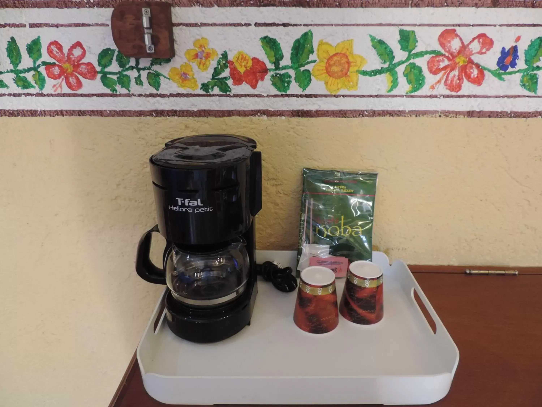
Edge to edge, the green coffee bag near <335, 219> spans 11 cm.
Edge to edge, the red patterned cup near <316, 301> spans 5 cm.
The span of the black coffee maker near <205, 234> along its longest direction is 26 cm.
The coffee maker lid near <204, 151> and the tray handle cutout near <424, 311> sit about 39 cm from each other.
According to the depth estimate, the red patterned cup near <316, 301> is 58 cm from the camera.
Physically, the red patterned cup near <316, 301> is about 9 cm in length.
